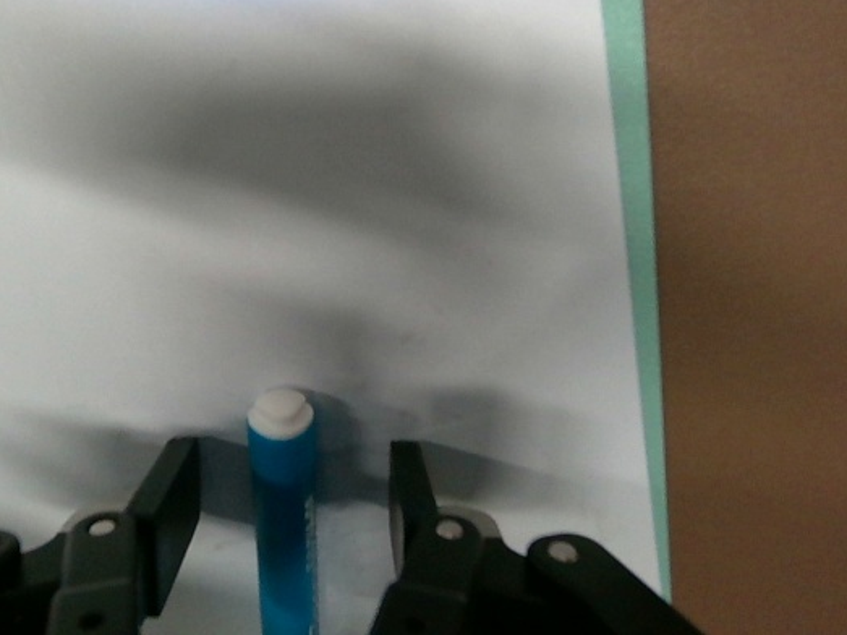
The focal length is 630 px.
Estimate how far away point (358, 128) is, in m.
0.133
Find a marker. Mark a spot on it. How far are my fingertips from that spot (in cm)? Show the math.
Where the fingertips would meet: pixel (298, 477), depth ~ 16.4 cm
Marker: pixel (282, 431), depth ~ 14.3 cm
Forward = object depth - fingertip depth = 14.3 - 16.4 = -2.1 cm
Right of the fingertips ~ -0.2 cm
Down from the fingertips ~ -1.8 cm
Distance = sqrt(forward**2 + right**2 + down**2) = sqrt((-2.1)**2 + (-0.2)**2 + (-1.8)**2) = 2.8 cm
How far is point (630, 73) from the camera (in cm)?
12.8
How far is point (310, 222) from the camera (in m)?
0.139
